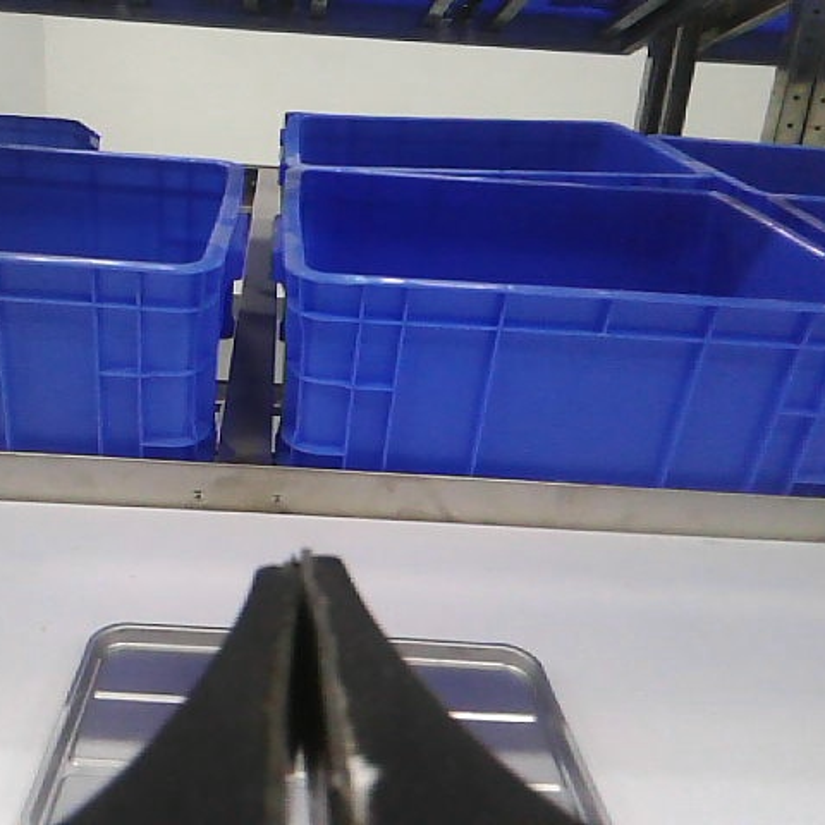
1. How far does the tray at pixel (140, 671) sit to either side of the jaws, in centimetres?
left: 7.6 centimetres
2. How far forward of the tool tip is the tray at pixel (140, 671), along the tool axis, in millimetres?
251 millimetres
